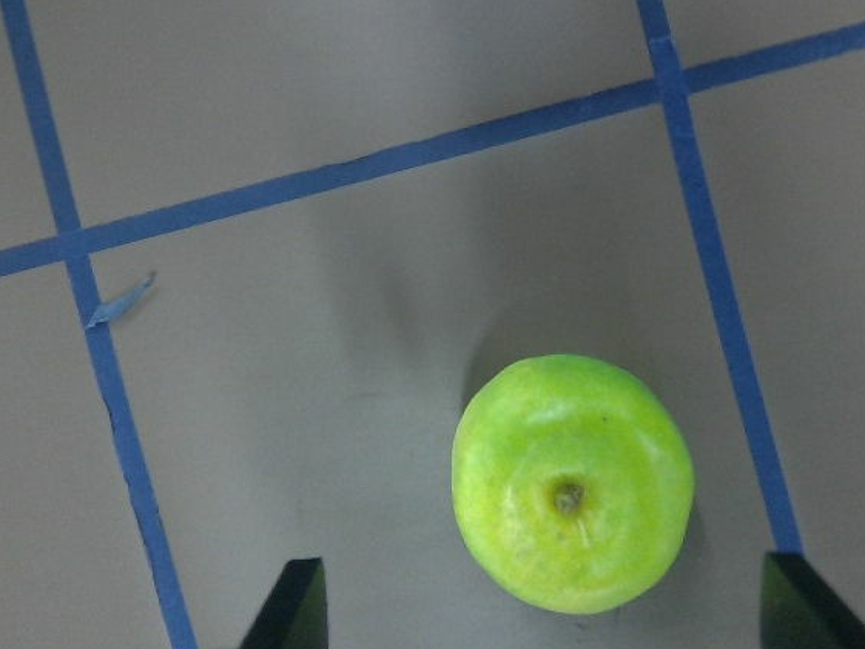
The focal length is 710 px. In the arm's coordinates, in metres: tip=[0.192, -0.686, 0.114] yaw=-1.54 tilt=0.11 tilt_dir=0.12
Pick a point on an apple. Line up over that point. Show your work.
Apple: pixel (574, 478)
Going straight down, the gripper lands at: (528, 502)
Gap right in the image ≈ 0.014 m
Gap up in the image ≈ 0.008 m
Image right, in the arm's axes = (cos(yaw), sin(yaw)) = (cos(-1.54), sin(-1.54)) = (0.031, -1.000)
Image up, in the arm's axes = (-sin(yaw), cos(yaw)) = (1.000, 0.031)
Move = gap right × image right + gap up × image up = 0.014 × (0.031, -1.000) + 0.008 × (1.000, 0.031) = (0.008, -0.014) m
Goal = tip + move = (0.192, -0.686) + (0.008, -0.014) = (0.200, -0.700) m
Length of the move = √(0.008² + (-0.014)²) = 0.016 m
Lined up already (within 0.02 m)? 0.016 < 0.02, so yes
